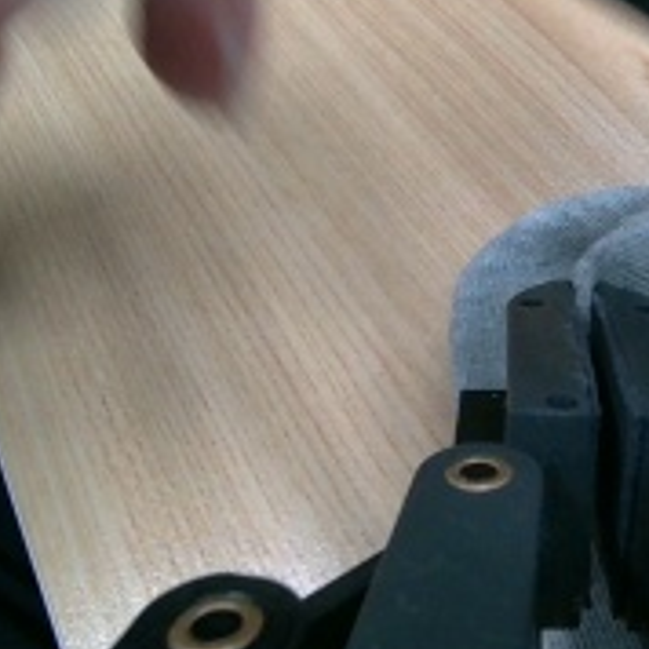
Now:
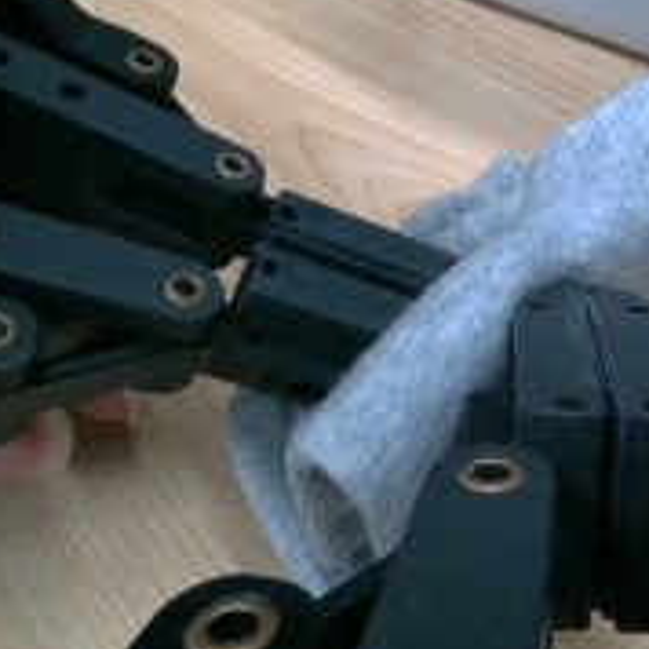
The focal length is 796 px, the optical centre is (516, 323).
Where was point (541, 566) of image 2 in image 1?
on the gripper
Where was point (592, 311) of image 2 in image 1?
moved
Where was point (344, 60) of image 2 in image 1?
out of view
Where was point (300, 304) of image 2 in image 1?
moved
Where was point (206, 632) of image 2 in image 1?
on the gripper
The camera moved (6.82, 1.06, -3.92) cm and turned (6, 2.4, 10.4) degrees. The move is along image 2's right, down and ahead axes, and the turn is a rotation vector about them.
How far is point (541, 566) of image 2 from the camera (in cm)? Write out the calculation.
Match in image 1: it moves with the camera, so can't triangulate
Depth by eye ≈ 5.8 cm
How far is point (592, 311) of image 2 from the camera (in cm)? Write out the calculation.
Match in image 1: it moved, so can't triangulate
Depth by eye ≈ 9.2 cm
